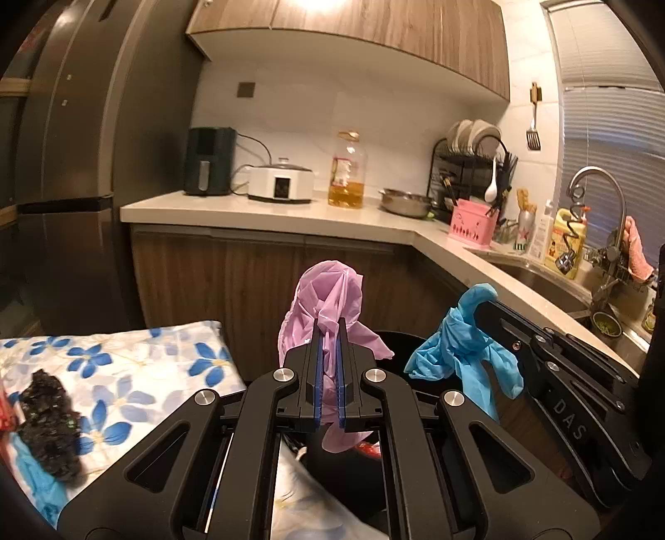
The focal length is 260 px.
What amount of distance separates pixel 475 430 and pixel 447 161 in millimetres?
1467

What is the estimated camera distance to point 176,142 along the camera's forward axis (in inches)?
36.14

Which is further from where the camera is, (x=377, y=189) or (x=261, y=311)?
(x=377, y=189)

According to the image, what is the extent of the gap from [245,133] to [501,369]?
1.301m

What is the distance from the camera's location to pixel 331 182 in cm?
105.4

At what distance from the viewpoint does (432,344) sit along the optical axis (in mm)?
173

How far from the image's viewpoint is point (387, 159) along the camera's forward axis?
4.025 feet

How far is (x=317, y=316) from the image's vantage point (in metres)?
0.121

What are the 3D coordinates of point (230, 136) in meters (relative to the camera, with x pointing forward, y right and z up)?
(0.934, -0.432, 0.552)

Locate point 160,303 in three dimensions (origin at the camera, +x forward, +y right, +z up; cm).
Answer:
(75.7, -61.1, -13.8)

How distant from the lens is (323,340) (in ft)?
0.349

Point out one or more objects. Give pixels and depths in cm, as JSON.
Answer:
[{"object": "crumpled pink plastic bag", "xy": [328, 291], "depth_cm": 12.8}]

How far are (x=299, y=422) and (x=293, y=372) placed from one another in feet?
0.059

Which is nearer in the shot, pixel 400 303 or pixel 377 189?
pixel 400 303

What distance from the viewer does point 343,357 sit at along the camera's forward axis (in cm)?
9.0

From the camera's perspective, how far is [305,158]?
116.7 cm

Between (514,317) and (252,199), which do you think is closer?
(514,317)

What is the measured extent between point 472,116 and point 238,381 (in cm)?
165.2
